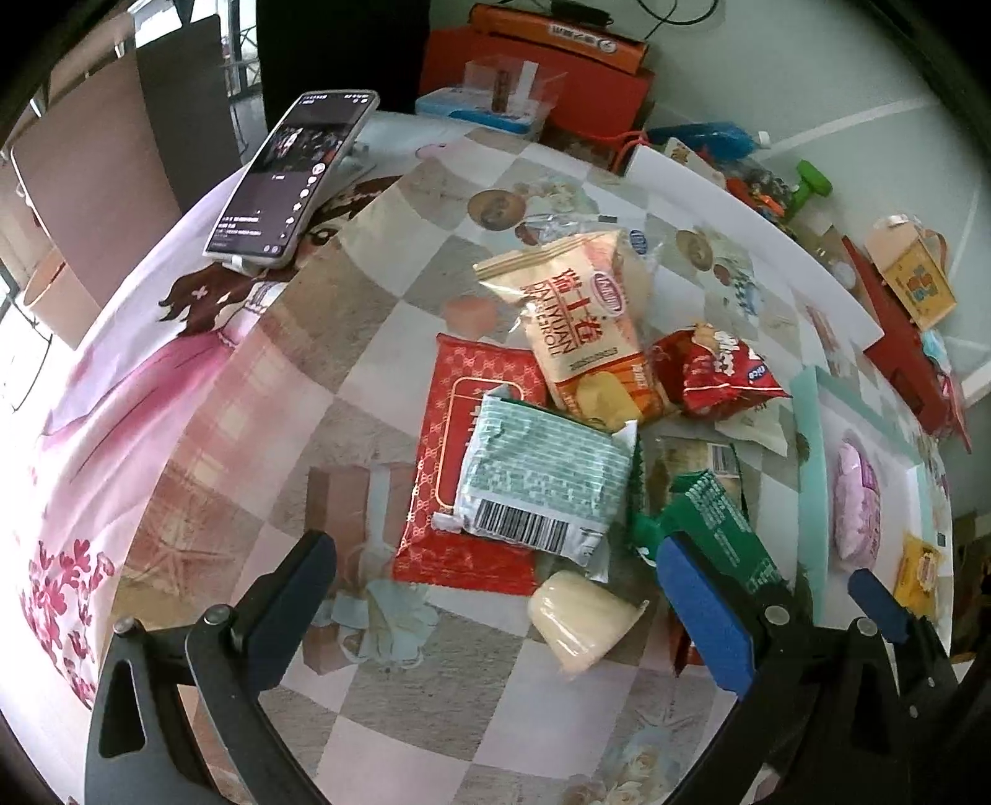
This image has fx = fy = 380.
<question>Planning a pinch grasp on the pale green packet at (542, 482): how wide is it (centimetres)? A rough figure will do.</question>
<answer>Around 6 centimetres, I'd say.</answer>
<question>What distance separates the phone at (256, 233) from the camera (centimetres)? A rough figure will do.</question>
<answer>It's roughly 18 centimetres from the lens.</answer>
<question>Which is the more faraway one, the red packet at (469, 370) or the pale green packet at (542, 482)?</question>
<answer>It would be the red packet.</answer>
